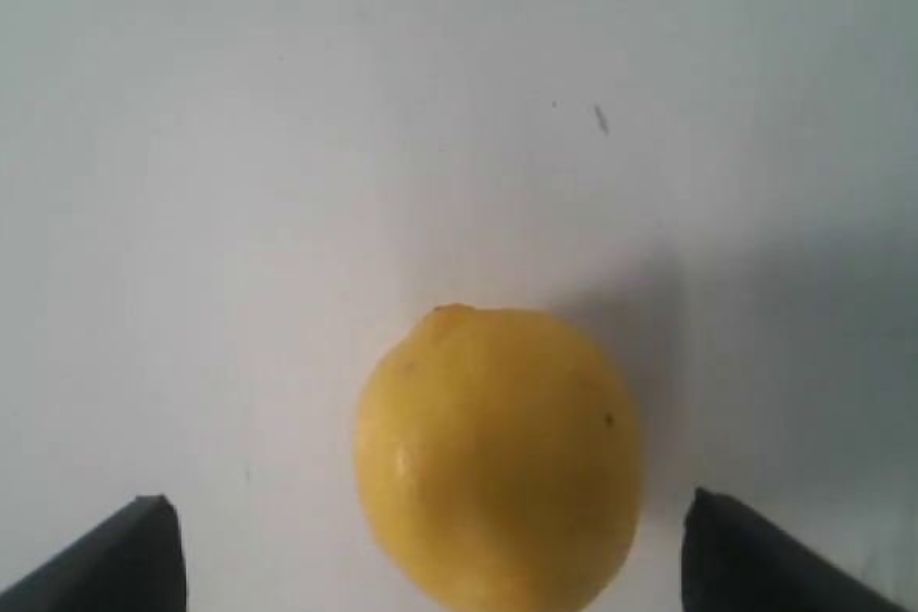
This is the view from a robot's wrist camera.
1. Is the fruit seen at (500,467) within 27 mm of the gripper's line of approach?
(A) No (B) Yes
(B)
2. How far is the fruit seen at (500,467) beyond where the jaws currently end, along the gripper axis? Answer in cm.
1.7 cm
